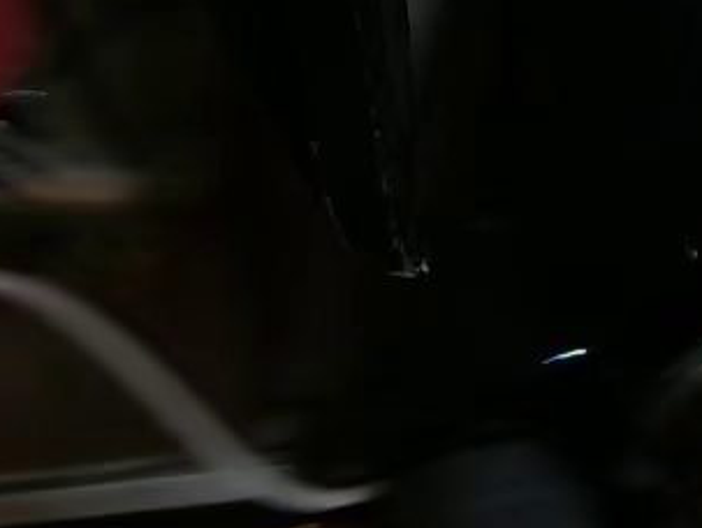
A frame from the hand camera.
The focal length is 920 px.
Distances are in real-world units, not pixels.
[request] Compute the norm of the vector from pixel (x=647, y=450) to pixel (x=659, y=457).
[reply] 1.4 cm
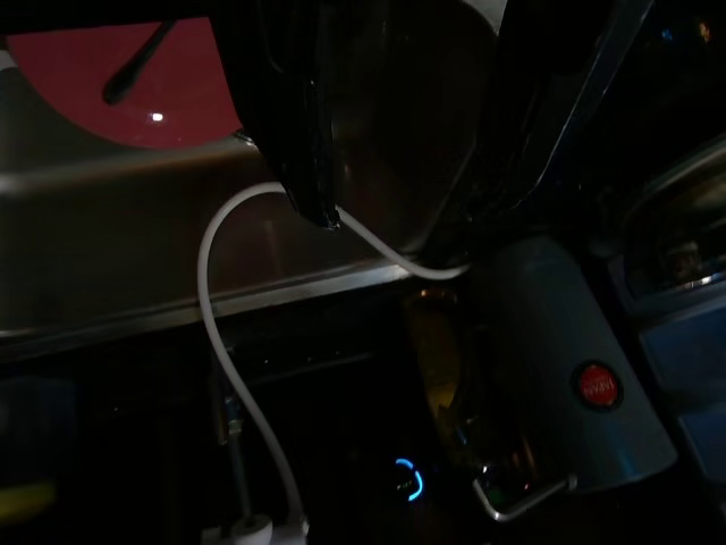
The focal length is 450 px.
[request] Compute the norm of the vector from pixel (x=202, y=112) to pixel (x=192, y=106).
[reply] 1.2 cm
